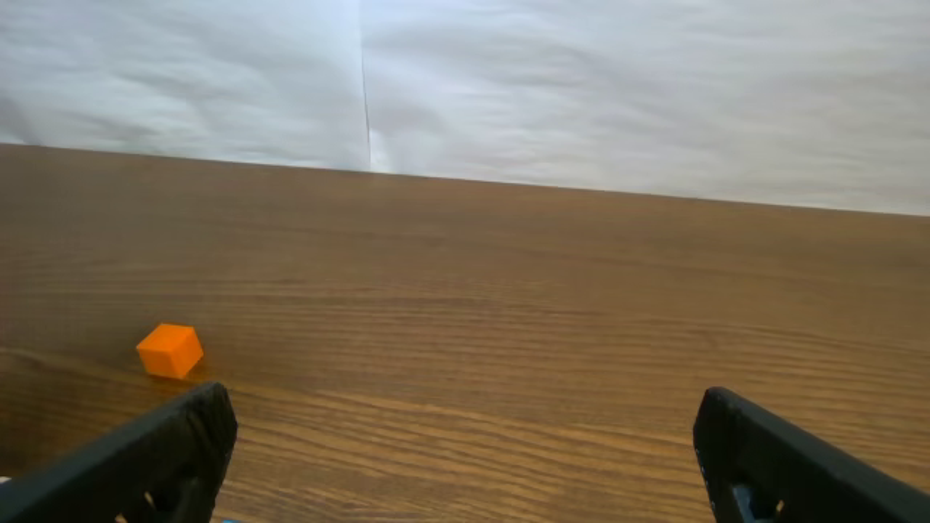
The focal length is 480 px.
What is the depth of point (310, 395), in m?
0.320
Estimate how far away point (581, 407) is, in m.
0.316
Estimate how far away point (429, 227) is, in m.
0.528
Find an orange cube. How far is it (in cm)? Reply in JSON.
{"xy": [169, 347], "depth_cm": 32.3}
